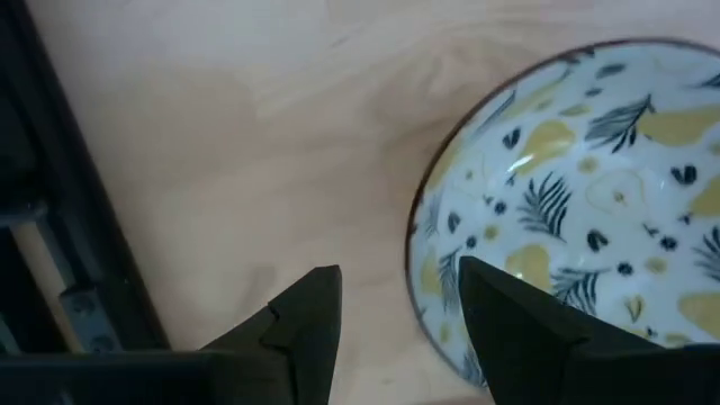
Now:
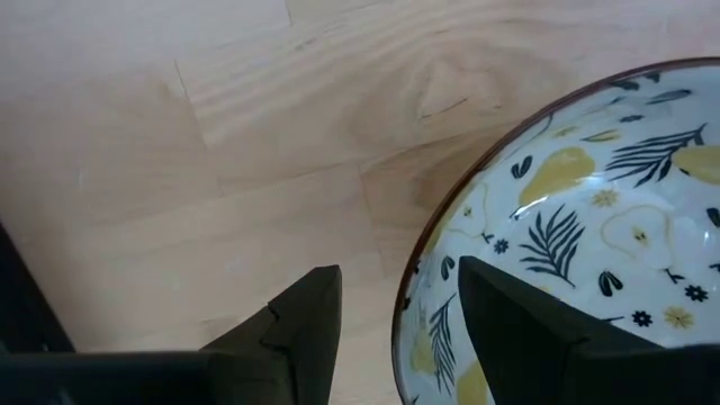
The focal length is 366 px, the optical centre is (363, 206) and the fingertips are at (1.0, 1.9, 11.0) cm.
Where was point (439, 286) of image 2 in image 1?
[446, 236]
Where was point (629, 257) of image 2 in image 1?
[611, 216]
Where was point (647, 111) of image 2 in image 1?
[601, 85]
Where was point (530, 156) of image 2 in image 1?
[518, 129]
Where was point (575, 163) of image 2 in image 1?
[558, 136]
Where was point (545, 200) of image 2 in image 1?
[535, 167]
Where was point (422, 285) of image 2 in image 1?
[430, 230]
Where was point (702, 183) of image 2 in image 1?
[663, 147]
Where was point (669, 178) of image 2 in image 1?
[637, 144]
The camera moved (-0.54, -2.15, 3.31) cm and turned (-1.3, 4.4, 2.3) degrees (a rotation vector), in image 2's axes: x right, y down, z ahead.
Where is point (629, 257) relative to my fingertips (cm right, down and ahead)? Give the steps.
Match in image 1: (611, 216)
Lens distortion: small
With the camera's turn undone = (611, 216) rotated by (1.3, -4.4, -2.3) degrees = (572, 198)
Shift in y = 198 - 257 = -59 px
Pixels from centre = 198 - 206 = -8 px
Depth = (focal length * move down - pixels from centre * move ahead) / shift = (366 * (-2.15) - (-8) * 3.31) / (-59) = (-786.9 - (-26.48)) / (-59) = -760.42 / (-59) = 12.9 cm
Right of the camera = (x - centre x) * depth / focal length = (629 - 363) * 12.9 / 366 = 9.4 cm
Down from the camera = (y - centre y) * depth / focal length = (257 - 206) * 12.9 / 366 = 1.8 cm
Offset = (right, down, depth) - fingertips = (9.4, 1.8, 12.9) - (1.0, 1.9, 11.0) = (8.4, -0.1, 1.9) cm
Would closing now pinch that exact spot? no
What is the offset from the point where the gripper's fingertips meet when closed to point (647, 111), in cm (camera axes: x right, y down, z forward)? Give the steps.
Match in image 1: (601, 85)
Lens distortion: small
With the camera's turn undone = (601, 85) rotated by (1.3, -4.4, -2.3) degrees = (560, 73)
Shift in x = 560 - 647 = -87 px
Pixels from centre = 560 - 363 = 197 px
Depth = (focal length * move right - pixels from centre * move ahead) / shift = (366 * (-0.54) - 197 * 3.31) / (-87) = (-197.64 - 652.07) / (-87) = -849.71 / (-87) = 9.8 cm
Right of the camera = (x - centre x) * depth / focal length = (647 - 363) * 9.8 / 366 = 7.6 cm
Down from the camera = (y - centre y) * depth / focal length = (111 - 206) * 9.8 / 366 = -2.5 cm
Offset = (right, down, depth) - fingertips = (7.6, -2.5, 9.8) - (1.0, 1.9, 11.0) = (6.6, -4.4, -1.2) cm
Would closing now pinch that exact spot? no
